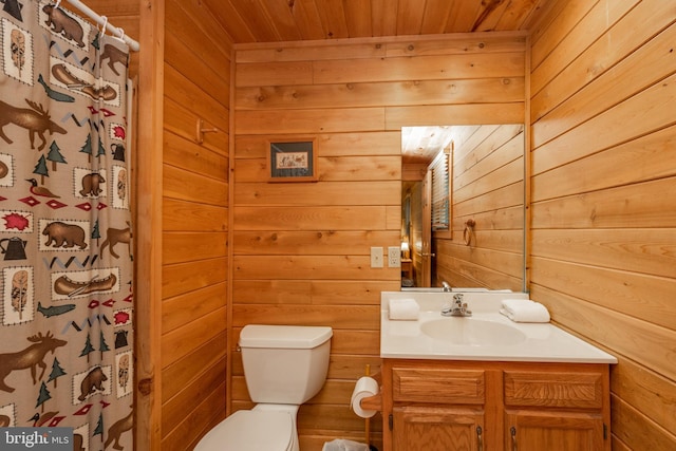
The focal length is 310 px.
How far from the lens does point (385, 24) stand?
65.3 inches

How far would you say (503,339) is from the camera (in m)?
1.47

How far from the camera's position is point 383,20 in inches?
64.0

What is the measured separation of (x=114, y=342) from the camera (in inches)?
41.8

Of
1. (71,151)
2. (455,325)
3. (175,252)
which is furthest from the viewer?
(455,325)

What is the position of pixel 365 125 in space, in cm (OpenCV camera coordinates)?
(16, -58, 178)

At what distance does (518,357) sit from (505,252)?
0.72 m

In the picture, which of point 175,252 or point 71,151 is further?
point 175,252

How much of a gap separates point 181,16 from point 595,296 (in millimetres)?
2084

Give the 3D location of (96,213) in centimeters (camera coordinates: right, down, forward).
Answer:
(-81, -4, 103)

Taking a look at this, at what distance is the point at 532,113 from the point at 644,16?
71 cm

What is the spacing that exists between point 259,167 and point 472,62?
136 cm

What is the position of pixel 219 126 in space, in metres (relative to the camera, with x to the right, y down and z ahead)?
(-0.66, -0.55, 1.72)

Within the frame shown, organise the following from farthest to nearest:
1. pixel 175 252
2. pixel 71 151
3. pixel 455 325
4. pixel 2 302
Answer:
pixel 455 325
pixel 175 252
pixel 71 151
pixel 2 302

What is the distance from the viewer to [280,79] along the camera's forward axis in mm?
1835

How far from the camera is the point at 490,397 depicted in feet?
3.80

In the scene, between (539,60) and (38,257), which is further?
(539,60)

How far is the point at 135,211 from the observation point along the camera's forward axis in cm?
121

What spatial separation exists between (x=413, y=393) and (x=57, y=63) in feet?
5.30

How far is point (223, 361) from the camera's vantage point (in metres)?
1.78

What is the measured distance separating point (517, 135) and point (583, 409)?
1.32 metres

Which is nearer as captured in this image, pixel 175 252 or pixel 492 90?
pixel 175 252

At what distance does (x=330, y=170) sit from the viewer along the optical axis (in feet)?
5.91
